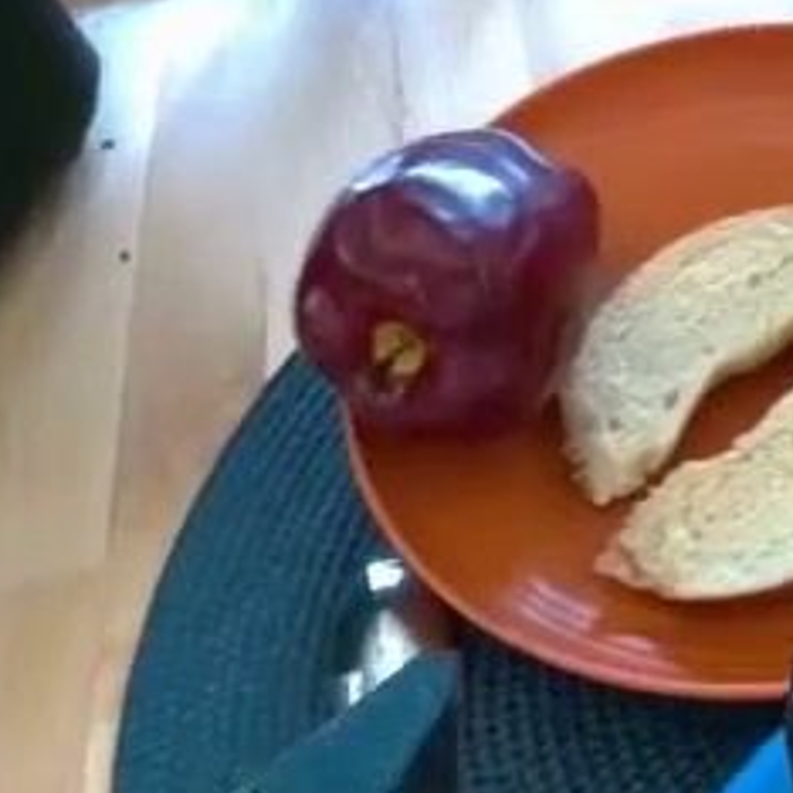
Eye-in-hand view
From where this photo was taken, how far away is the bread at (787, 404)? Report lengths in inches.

9.7 inches

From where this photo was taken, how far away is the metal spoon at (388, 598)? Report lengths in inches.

10.8 inches

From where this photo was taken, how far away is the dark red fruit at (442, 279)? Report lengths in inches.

9.0 inches

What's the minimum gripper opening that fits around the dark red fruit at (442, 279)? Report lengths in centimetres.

6.0 centimetres

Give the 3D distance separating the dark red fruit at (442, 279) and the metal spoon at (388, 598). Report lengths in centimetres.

8.7 centimetres

